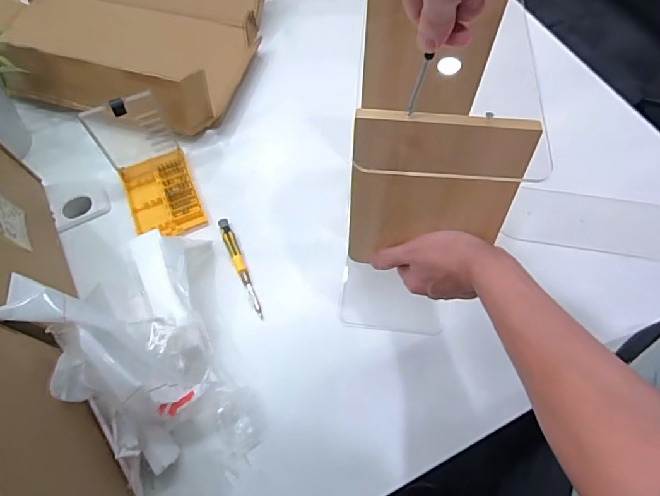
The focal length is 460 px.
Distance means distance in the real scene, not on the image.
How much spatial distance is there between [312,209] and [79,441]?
0.474m

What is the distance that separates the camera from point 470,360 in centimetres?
65.7

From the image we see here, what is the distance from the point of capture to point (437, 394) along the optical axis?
0.648m

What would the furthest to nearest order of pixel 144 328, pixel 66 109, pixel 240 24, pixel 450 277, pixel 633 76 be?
pixel 633 76
pixel 240 24
pixel 66 109
pixel 144 328
pixel 450 277

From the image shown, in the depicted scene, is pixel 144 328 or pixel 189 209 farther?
pixel 189 209

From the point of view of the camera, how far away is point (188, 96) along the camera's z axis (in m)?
0.762

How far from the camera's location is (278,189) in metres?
0.783

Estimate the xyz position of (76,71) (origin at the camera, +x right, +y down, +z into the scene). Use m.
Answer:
(-0.422, -0.293, 0.760)

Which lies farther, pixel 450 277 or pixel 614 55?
pixel 614 55

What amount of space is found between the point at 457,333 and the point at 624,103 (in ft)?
1.718

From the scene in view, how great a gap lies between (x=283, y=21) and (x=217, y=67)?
169mm

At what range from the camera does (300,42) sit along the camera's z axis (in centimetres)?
94.0

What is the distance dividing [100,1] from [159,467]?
0.949m

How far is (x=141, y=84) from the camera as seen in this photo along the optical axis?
2.386 feet

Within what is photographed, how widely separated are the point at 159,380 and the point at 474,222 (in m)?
0.415

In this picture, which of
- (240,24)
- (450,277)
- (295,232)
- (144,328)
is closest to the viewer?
(450,277)

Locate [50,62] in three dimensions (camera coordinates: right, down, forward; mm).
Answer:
(-465, -308, 760)

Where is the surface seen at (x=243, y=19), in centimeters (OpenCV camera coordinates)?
(-17.6, -46.6, 93.7)

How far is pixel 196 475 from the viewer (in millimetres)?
602

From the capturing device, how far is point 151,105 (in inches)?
28.13

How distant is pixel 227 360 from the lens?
2.170 feet

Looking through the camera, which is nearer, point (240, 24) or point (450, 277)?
point (450, 277)

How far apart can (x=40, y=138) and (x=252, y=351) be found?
0.576 metres
